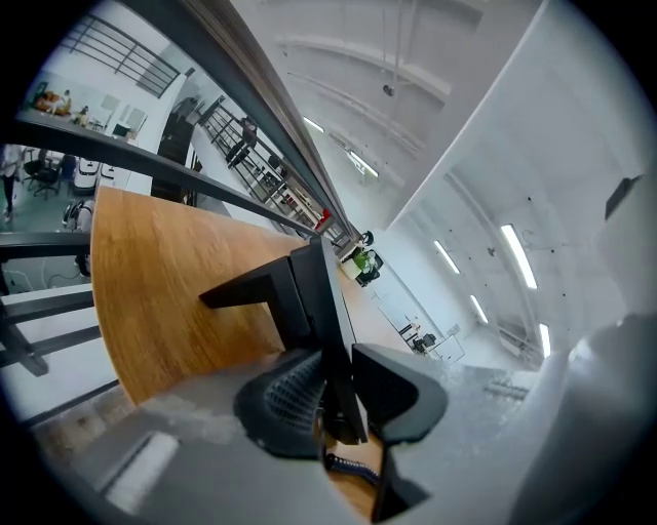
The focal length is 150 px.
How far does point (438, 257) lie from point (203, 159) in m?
7.17

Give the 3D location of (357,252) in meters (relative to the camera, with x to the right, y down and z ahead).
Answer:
(0.134, -0.075, 0.814)

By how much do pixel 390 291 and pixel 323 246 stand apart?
5360mm

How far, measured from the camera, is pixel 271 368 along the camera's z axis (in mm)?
63

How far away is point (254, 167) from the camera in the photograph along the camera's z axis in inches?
118.75

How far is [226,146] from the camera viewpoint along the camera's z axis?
2.94 meters

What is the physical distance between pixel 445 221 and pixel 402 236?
4.877ft

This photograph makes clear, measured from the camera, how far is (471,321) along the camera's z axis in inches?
177.21

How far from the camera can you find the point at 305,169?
368 millimetres

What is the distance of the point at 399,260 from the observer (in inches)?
190.49

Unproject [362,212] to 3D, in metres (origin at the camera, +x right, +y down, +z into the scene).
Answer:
(0.989, -1.764, 4.841)

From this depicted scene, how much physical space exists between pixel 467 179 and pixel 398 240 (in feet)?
9.20

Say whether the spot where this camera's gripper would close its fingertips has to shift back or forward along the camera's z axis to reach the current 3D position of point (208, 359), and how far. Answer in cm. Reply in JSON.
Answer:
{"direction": "back", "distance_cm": 2.9}

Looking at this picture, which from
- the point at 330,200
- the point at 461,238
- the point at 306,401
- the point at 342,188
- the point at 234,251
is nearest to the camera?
the point at 306,401

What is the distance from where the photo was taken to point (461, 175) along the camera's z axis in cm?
218.6

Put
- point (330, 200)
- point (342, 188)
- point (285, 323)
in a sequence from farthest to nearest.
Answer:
1. point (342, 188)
2. point (330, 200)
3. point (285, 323)

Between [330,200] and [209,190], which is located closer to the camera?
[209,190]

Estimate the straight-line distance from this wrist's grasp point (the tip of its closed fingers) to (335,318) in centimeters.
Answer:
2.6

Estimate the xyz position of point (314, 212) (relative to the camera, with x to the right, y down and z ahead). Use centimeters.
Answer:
(-31.6, -96.2, 265.5)

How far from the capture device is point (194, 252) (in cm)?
12.8

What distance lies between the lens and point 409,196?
224.3 centimetres

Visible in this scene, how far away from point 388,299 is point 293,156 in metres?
5.33

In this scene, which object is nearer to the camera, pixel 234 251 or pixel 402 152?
pixel 234 251

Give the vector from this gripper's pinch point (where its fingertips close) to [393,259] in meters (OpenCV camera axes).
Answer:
(1.992, -0.280, 4.764)

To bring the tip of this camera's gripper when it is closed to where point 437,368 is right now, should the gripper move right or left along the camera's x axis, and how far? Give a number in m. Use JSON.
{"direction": "right", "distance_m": 0.037}

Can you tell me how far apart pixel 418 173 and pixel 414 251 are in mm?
3609

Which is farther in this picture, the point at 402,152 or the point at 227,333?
the point at 402,152
